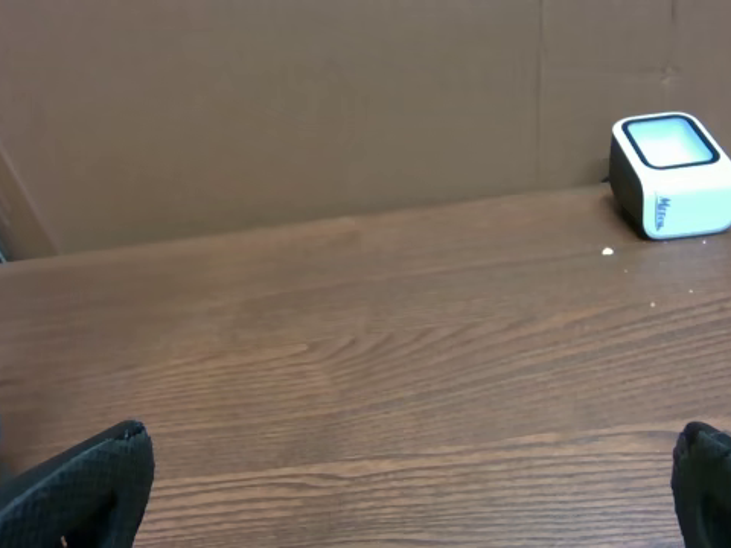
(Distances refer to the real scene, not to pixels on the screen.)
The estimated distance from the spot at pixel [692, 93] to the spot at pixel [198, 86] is 22.5 inches.
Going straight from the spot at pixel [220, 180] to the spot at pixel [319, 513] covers 18.6 inches.
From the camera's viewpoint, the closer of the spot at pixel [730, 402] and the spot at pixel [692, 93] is the spot at pixel [730, 402].
